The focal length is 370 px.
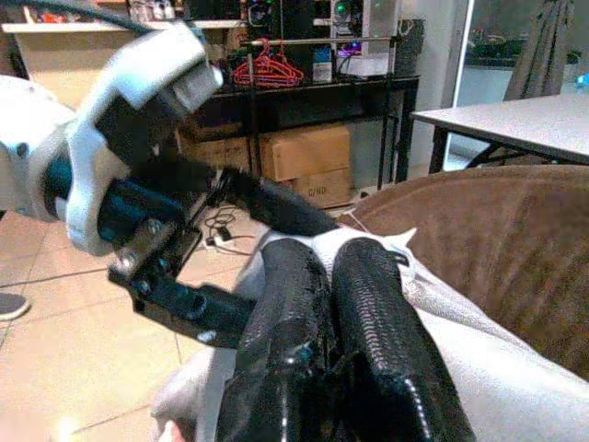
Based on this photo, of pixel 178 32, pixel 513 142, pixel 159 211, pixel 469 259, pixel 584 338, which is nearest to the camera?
pixel 178 32

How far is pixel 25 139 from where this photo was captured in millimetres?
161

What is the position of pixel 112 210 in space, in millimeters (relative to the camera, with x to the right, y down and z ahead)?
(-77, -3, 159)

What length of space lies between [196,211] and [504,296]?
0.53m

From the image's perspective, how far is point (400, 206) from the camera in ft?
2.09

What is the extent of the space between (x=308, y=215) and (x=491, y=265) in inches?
19.26

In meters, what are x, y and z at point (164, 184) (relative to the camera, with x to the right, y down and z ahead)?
(-0.059, -0.015, 0.171)

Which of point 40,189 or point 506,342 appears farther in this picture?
point 40,189

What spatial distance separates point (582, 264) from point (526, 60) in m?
1.32

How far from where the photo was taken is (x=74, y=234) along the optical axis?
0.16 meters

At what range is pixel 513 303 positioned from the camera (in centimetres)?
53.2

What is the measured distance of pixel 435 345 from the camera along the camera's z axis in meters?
0.06

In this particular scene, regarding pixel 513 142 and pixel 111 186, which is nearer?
pixel 111 186

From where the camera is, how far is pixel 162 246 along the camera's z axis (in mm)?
165

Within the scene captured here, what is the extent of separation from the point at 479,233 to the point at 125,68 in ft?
1.89

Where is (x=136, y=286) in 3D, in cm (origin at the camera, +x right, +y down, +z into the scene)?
(-6.7, 2.9, 15.8)

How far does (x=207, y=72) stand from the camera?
0.14m

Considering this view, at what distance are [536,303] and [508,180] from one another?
0.19 m

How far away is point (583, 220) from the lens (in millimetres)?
490

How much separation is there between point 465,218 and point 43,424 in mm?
1101

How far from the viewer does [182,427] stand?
609mm

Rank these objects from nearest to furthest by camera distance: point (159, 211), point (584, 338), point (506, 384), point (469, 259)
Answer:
point (506, 384) → point (159, 211) → point (584, 338) → point (469, 259)

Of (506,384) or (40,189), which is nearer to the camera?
(506,384)
